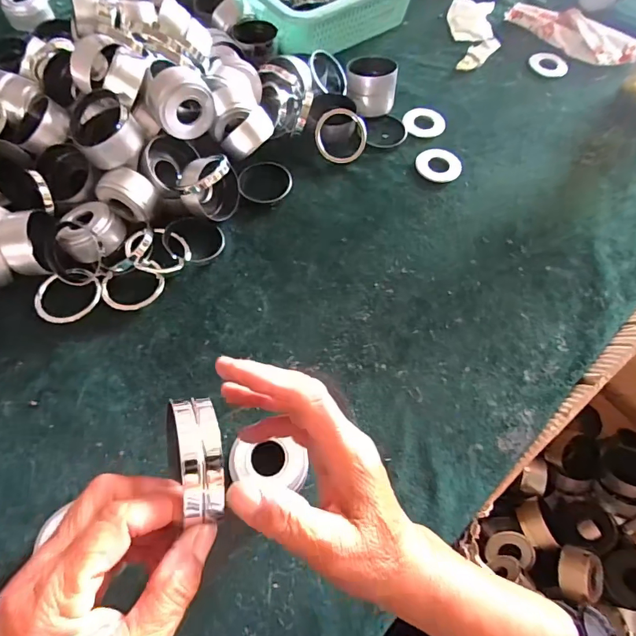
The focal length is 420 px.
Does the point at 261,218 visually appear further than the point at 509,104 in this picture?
No

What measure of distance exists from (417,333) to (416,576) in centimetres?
26.7

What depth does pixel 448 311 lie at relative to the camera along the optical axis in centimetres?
47.1

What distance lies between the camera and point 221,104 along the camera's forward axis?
0.493 meters

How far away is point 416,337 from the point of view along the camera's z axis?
45.2 centimetres

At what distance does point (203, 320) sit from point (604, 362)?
419 millimetres

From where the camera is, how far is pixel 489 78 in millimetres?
638

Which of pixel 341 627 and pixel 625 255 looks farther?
pixel 625 255

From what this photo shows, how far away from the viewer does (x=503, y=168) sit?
56.2 cm

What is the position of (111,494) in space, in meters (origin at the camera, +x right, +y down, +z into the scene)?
(-0.097, 0.083, 0.198)

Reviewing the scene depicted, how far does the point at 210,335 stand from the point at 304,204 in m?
0.207

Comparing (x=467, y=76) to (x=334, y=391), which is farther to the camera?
(x=467, y=76)

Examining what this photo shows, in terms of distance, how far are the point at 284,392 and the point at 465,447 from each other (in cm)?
25.5

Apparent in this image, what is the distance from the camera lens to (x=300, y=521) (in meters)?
0.194

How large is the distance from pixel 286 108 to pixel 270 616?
551 millimetres

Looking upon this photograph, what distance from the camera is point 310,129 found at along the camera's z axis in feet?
1.810

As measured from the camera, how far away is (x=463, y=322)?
46.3 cm

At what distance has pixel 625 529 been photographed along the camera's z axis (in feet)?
1.876

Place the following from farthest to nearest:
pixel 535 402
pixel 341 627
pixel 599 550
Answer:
pixel 599 550, pixel 535 402, pixel 341 627

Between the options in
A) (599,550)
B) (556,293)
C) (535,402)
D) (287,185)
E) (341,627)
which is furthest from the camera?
(599,550)

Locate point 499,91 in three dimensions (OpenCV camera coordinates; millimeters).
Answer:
(268, -335, 624)

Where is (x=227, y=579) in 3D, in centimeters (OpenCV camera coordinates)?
(-7.4, 21.3, 34.5)

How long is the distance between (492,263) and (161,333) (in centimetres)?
38.0
